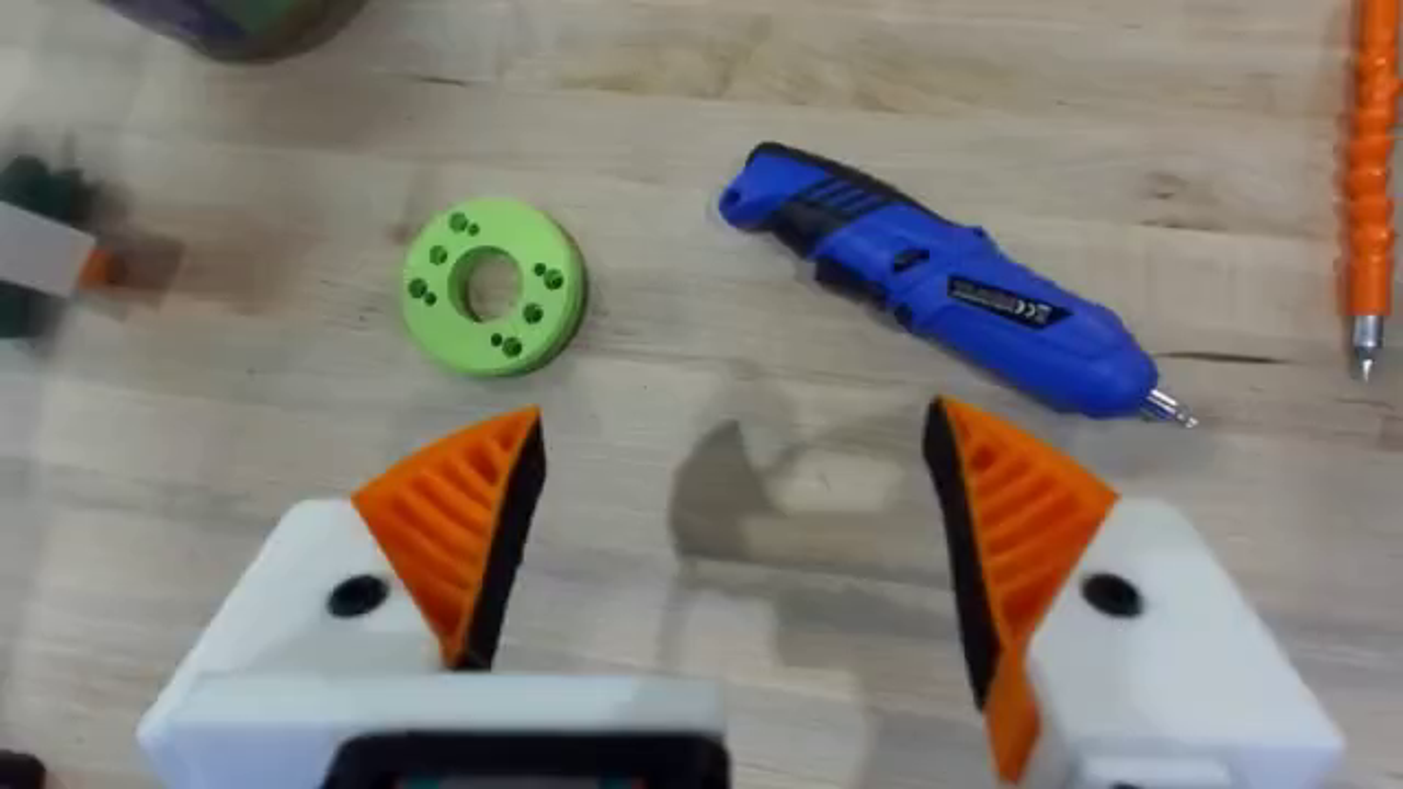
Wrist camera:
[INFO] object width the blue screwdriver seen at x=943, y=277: 5 centimeters.
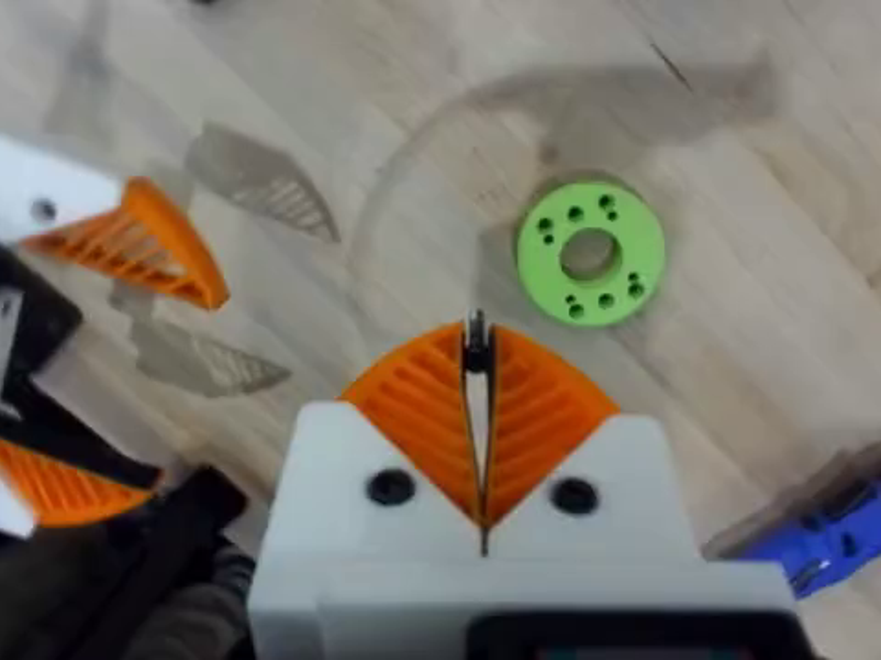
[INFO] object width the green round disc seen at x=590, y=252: 9 centimeters.
